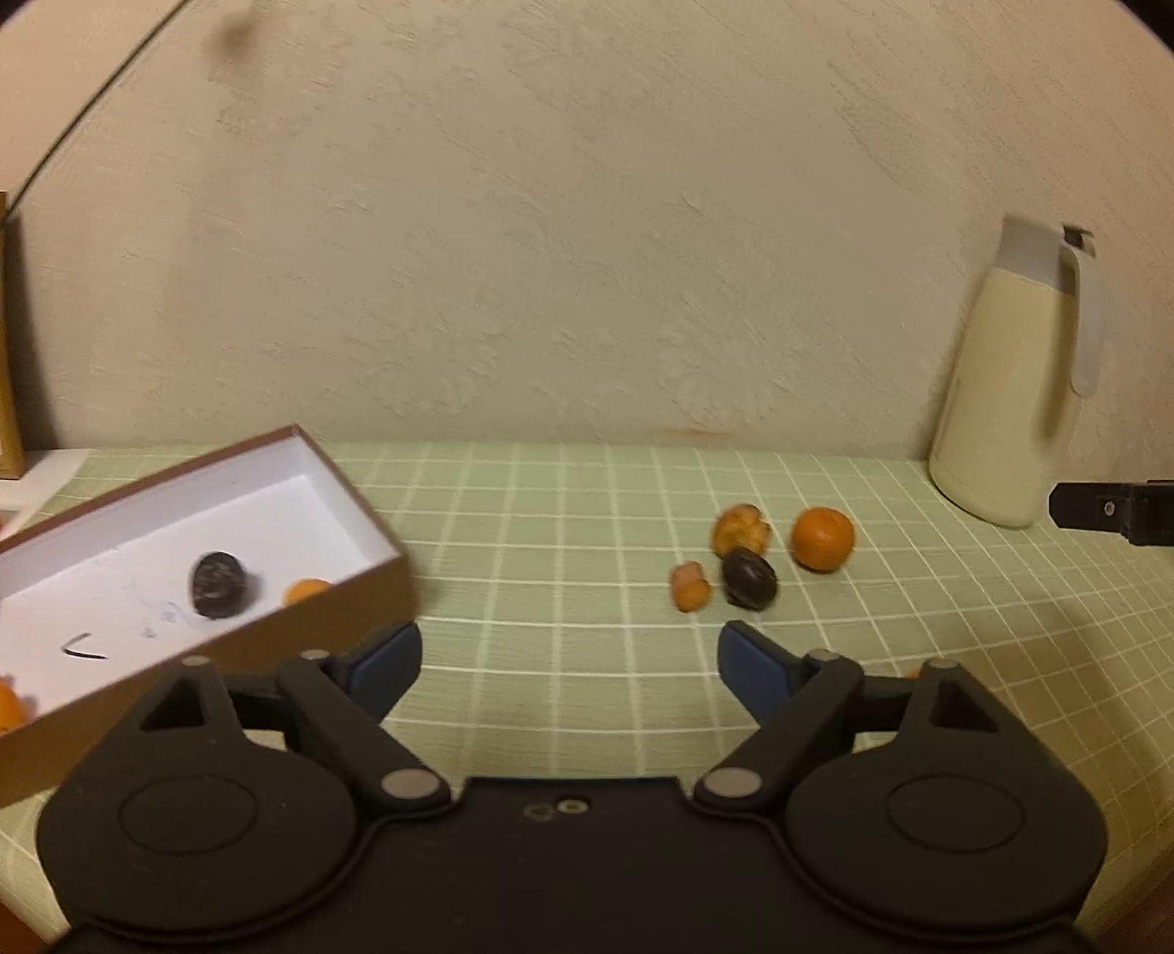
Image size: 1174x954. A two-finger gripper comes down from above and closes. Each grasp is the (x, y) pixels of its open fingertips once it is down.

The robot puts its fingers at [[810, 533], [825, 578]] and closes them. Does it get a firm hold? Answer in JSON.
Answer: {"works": true}

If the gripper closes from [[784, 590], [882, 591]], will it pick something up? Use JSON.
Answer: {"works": false, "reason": "misses"}

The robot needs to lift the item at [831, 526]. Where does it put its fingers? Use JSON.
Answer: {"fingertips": [[763, 558], [867, 551]]}

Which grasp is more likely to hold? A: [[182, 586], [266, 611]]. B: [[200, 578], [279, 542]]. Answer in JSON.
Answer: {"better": "A", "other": "slips"}

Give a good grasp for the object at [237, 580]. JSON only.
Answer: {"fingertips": [[181, 616], [264, 577]]}

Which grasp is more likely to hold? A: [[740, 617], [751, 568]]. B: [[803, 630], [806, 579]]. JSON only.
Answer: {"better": "A", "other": "misses"}

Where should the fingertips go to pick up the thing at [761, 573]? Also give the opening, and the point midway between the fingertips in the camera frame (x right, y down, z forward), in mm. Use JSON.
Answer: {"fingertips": [[688, 561], [806, 622]], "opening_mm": 82, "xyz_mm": [100, 52, 308]}

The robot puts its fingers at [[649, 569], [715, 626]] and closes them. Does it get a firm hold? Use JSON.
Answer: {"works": true}

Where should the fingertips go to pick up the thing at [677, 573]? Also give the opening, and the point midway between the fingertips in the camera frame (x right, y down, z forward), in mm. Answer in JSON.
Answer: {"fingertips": [[663, 561], [708, 630]], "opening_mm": 62, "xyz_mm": [63, 53, 309]}

